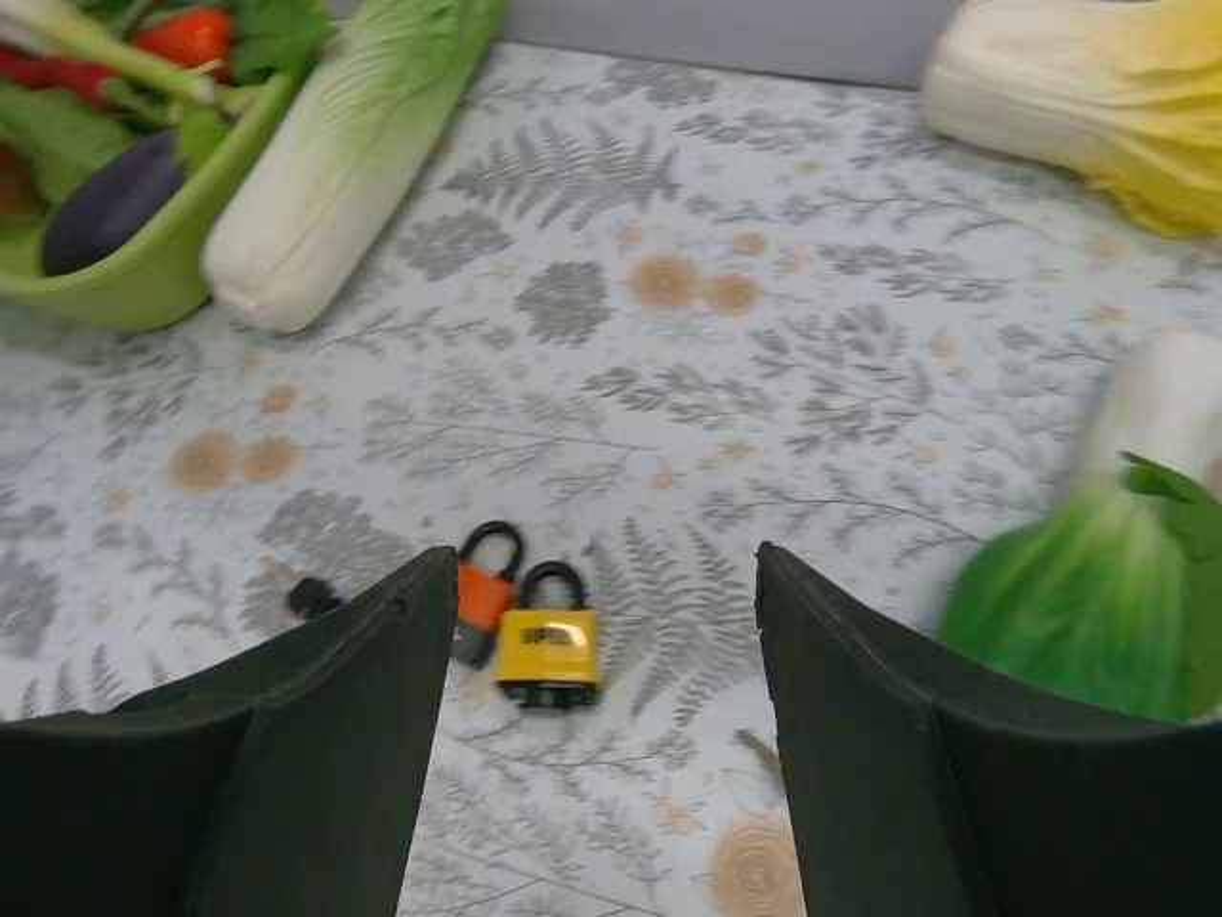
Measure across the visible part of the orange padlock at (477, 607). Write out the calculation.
Actual span ≈ 7.3 cm
Edge pixels: (464, 661), (499, 522)
Apparent span = √((499 − 464)² + (661 − 522)²) = 143 px
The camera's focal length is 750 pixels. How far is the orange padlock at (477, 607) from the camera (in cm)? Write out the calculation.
Distance from the camera = focal length × actual span ÷ apparent span = 750 × 7.3 ÷ 143 = 38.3 cm
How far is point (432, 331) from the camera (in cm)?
45.0
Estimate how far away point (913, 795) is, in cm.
7.1
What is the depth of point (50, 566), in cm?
41.3
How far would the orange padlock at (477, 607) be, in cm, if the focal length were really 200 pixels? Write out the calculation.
Distance from the camera = focal length × actual span ÷ apparent span = 200 × 7.3 ÷ 143 = 10.2 cm
